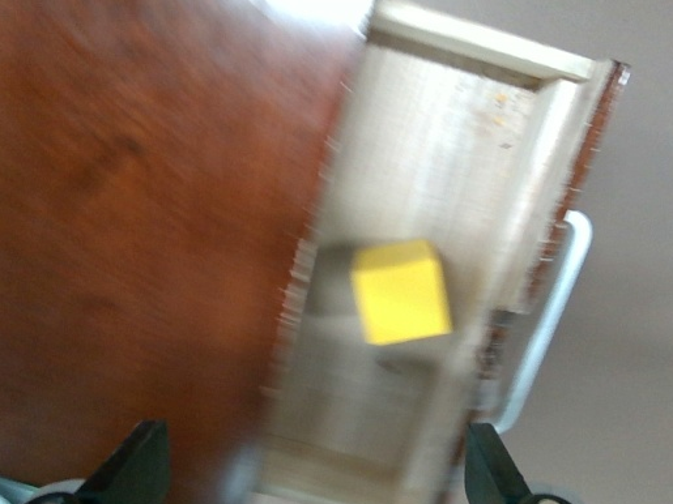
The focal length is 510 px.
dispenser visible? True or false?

false

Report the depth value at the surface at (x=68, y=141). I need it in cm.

25.9

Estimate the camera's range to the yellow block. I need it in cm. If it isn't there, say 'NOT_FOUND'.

30.4

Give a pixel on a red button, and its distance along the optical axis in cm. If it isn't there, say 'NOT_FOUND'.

NOT_FOUND

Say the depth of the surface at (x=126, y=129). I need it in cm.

25.5

